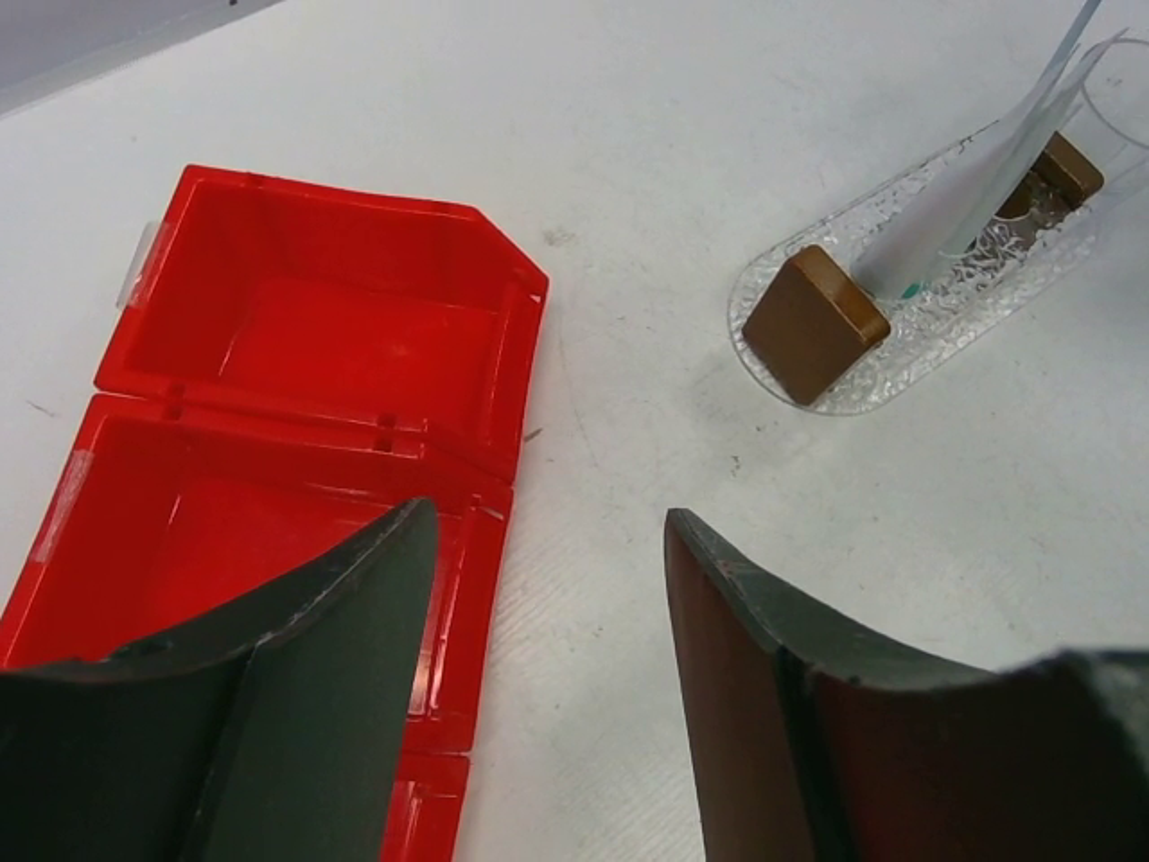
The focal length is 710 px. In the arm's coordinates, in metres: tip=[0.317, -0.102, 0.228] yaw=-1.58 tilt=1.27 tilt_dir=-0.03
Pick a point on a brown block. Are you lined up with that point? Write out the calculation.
Brown block: at (815, 322)
Where the gripper would land, going straight down: (524, 635)
Offset right in the image ~ 0.138 m
Offset up in the image ~ 0.147 m
Image right, in the arm's axes = (cos(yaw), sin(yaw)) = (cos(-1.58), sin(-1.58)) = (-0.009, -1.000)
Image up, in the arm's axes = (-sin(yaw), cos(yaw)) = (1.000, -0.009)
Move = offset right * image right + offset up * image up = 0.138 * (-0.009, -1.000) + 0.147 * (1.000, -0.009) = (0.146, -0.139) m
Target = tip + move = (0.317, -0.102) + (0.146, -0.139) = (0.463, -0.241) m
Distance to move = sqrt(0.146**2 + (-0.139)**2) = 0.202 m
Lined up (within 0.02 m)? 0.202 >= 0.02, so no
